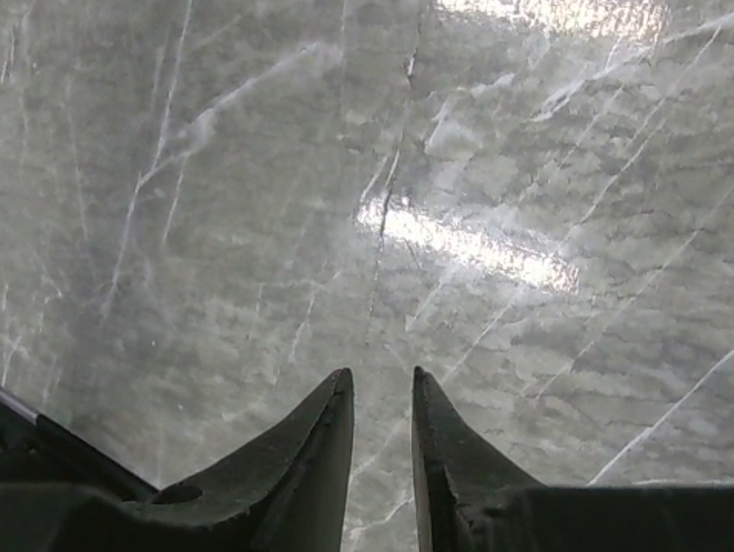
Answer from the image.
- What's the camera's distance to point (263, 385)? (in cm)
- 34.5 centimetres
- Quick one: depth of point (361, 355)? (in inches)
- 11.9 inches
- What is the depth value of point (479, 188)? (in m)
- 0.248 metres
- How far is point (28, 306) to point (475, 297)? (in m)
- 0.358 metres
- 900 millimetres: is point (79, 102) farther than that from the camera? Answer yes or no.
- no
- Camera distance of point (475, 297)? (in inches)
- 10.3 inches
